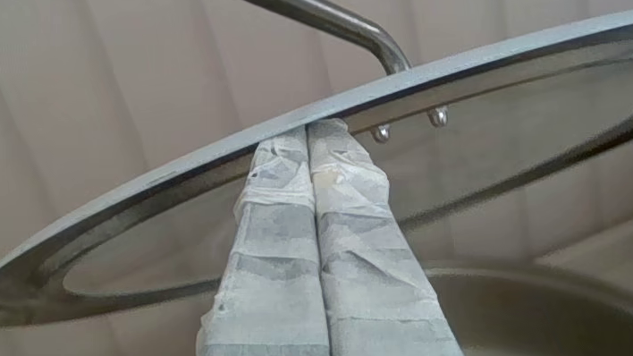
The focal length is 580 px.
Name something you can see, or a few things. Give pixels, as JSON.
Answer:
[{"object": "lid", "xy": [534, 104]}]

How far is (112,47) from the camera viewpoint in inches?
14.52

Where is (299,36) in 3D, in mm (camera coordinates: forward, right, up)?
(404, -13, 99)

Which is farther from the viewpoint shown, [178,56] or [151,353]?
[151,353]

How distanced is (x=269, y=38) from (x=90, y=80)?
0.124 metres

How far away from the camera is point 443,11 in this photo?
429mm

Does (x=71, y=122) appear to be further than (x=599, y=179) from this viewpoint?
No

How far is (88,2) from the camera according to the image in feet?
1.164

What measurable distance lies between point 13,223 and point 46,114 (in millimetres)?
84

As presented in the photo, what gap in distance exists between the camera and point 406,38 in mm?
429

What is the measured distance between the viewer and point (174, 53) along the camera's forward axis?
38.3cm

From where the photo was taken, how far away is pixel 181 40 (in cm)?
38.1

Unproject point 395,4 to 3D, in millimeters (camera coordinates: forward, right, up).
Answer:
(417, 55, 123)

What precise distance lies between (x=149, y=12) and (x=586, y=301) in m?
0.325

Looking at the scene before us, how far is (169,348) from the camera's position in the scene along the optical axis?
0.463m

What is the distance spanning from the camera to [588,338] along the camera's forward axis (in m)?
0.369

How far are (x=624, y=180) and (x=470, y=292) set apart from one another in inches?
8.63
